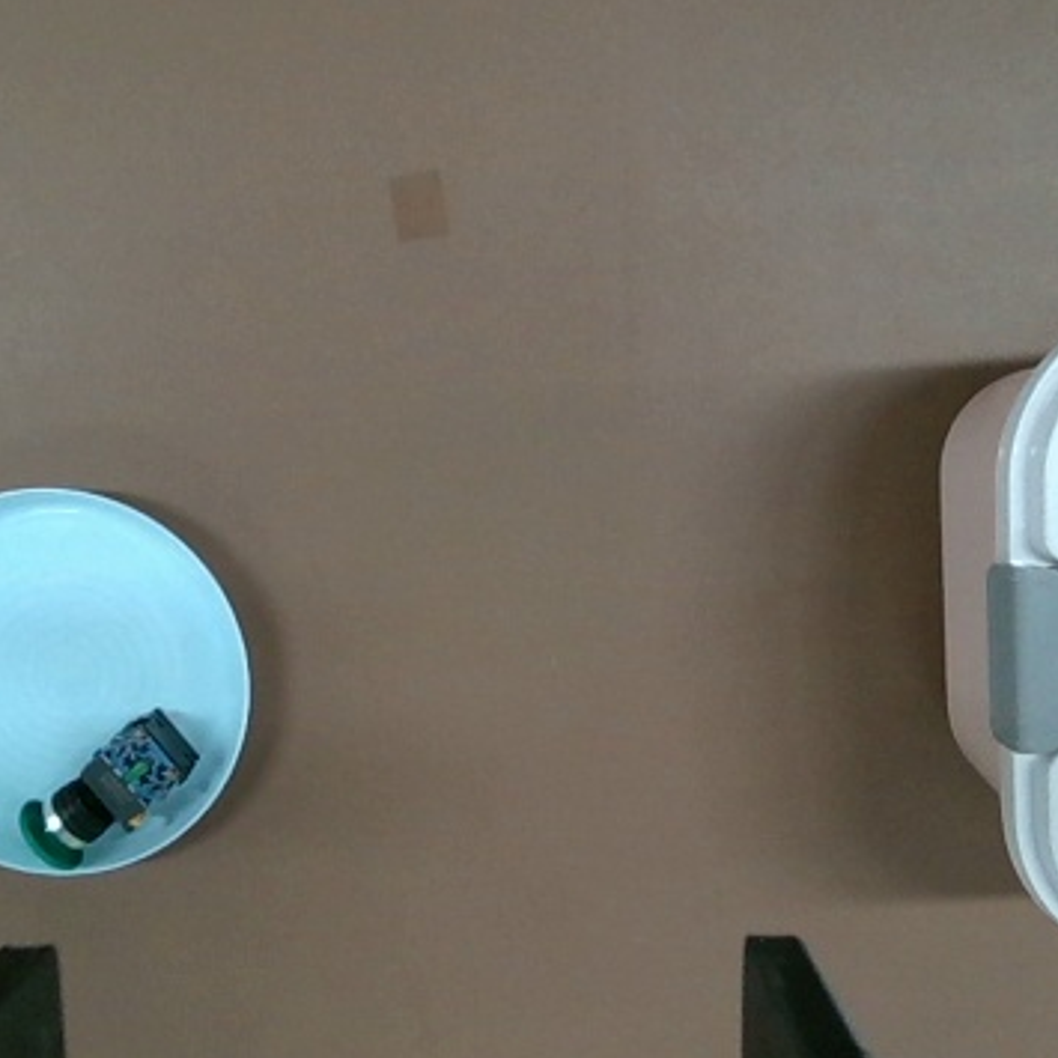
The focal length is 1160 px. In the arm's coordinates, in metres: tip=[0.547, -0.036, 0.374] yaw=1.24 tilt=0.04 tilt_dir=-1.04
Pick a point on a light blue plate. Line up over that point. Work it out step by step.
Light blue plate: at (46, 615)
Where the gripper would land: (485, 559)
Error right in the picture: about -0.210 m
Error up in the picture: about -0.023 m
Picture right, in the arm's axes = (cos(yaw), sin(yaw)) = (cos(1.24), sin(1.24)) = (0.325, 0.946)
Picture up, in the arm's axes = (-sin(yaw), cos(yaw)) = (-0.946, 0.325)
Move = error right * picture right + error up * picture up = -0.210 * (0.325, 0.946) + (-0.023) * (-0.946, 0.325) = (-0.046, -0.206) m
Goal = tip + move = (0.547, -0.036) + (-0.046, -0.206) = (0.501, -0.242) m
Length of the move = sqrt((-0.046)^2 + (-0.206)^2) = 0.211 m
Already lined up (within 0.02 m)? 0.211 >= 0.02, so no
